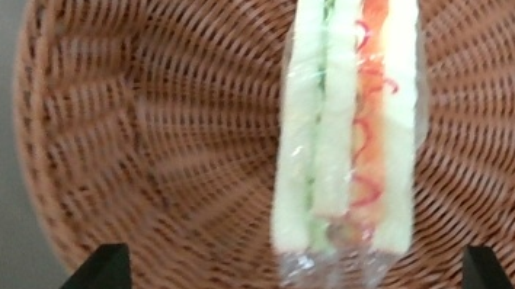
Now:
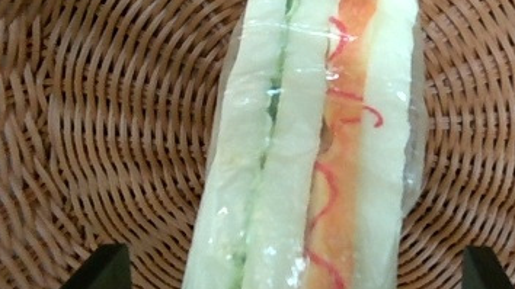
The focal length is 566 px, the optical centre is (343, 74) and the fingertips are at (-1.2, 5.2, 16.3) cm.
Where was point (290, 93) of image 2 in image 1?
[332, 73]
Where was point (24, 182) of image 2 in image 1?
[121, 163]
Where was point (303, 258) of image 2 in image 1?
[351, 178]
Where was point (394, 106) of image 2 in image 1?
[406, 78]
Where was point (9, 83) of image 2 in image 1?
[110, 86]
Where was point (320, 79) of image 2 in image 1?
[353, 63]
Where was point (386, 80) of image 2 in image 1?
[398, 61]
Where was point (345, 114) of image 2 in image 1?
[372, 84]
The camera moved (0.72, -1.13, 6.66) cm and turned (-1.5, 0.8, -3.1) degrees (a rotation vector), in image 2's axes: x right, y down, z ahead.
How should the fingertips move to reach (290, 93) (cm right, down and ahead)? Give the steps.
Same point in image 1: (332, 73)
Lens distortion: small
Corrected for the turn = (332, 73) rotated by (1.5, -0.8, 3.1) degrees = (325, 57)
Shift in y = 57 - 93 = -36 px
Pixels from centre = 57 - 74 = -17 px
Depth = (focal length * move down - pixels from centre * move ahead) / shift = (566 * (-1.13) - (-17) * 6.66) / (-36) = (-639.58 - (-113.22)) / (-36) = -526.36 / (-36) = 14.6 cm
Right of the camera = (x - centre x) * depth / focal length = (290 - 343) * 14.6 / 566 = -1.4 cm
Down from the camera = (y - centre y) * depth / focal length = (93 - 74) * 14.6 / 566 = 0.5 cm
From the fingertips = (right, down, depth) - fingertips = (-1.4, 0.5, 14.6) - (-1.2, 5.2, 16.3) = (-0.2, -4.7, -1.7) cm
If I closed now, would that point be between the fingertips? no
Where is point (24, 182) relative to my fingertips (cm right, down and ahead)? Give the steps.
Same point in image 1: (121, 163)
Lens distortion: small
Corrected for the turn = (121, 163) rotated by (1.5, -0.8, 3.1) degrees = (109, 136)
Shift in x = 109 - 24 = 85 px
Pixels from centre = 109 - 343 = -234 px
Depth = (focal length * move right - pixels from centre * move ahead) / shift = (566 * 0.72 - (-234) * 6.66) / 85 = (407.52 - (-1558.44)) / 85 = 1965.96 / 85 = 23.1 cm
Right of the camera = (x - centre x) * depth / focal length = (24 - 343) * 23.1 / 566 = -13.0 cm
Down from the camera = (y - centre y) * depth / focal length = (182 - 74) * 23.1 / 566 = 4.4 cm
From the fingertips = (right, down, depth) - fingertips = (-13.0, 4.4, 23.1) - (-1.2, 5.2, 16.3) = (-11.8, -0.8, 6.8) cm
If I closed now, would that point be between the fingertips? no
